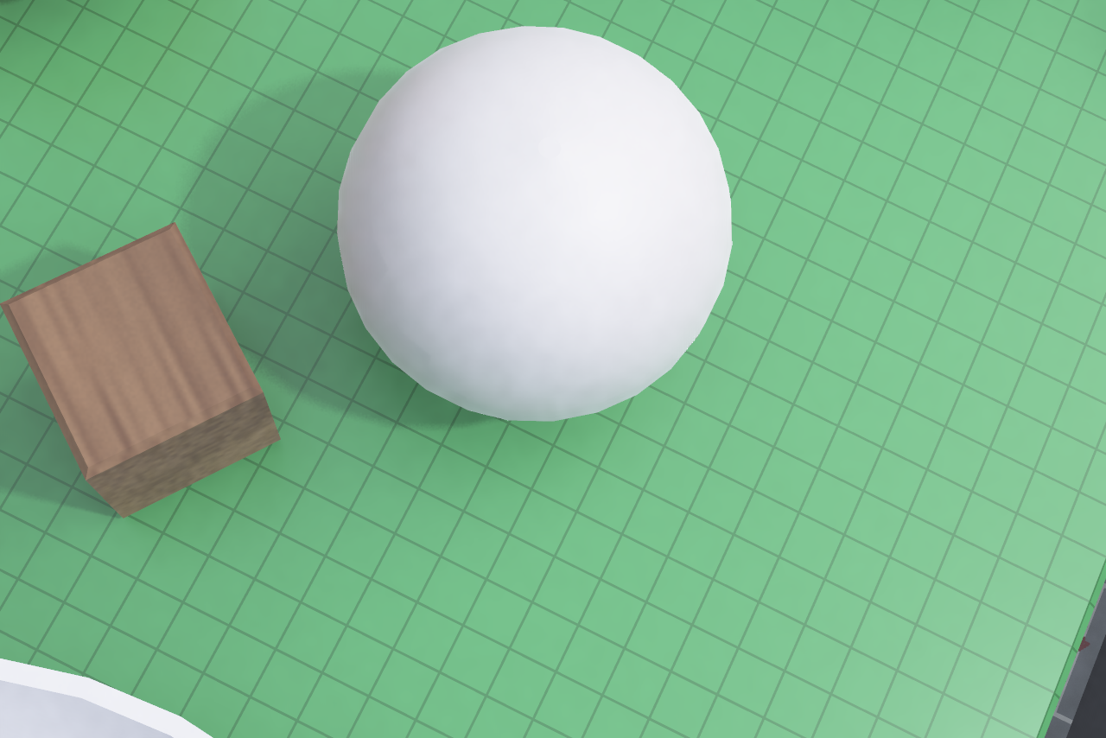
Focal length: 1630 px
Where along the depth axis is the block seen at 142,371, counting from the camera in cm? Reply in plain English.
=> The camera is separated from the block seen at 142,371 by 26.3 centimetres.
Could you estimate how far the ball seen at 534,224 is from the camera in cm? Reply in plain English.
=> The distance between the camera and the ball seen at 534,224 comes out to 24.4 centimetres.
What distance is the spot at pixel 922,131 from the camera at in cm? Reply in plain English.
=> From the lens, the spot at pixel 922,131 is about 32.5 centimetres away.
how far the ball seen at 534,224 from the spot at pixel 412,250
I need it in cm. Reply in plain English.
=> The ball seen at 534,224 and the spot at pixel 412,250 are 2.0 centimetres apart.
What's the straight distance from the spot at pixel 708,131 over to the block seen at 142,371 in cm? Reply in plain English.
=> The estimated distance from the block seen at 142,371 to the spot at pixel 708,131 is 10.0 centimetres.
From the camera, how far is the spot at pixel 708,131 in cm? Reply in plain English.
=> Measured from the camera, the spot at pixel 708,131 is 27.1 centimetres away.
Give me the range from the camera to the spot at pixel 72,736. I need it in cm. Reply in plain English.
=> The estimated depth of the spot at pixel 72,736 from the camera is 24.8 centimetres.
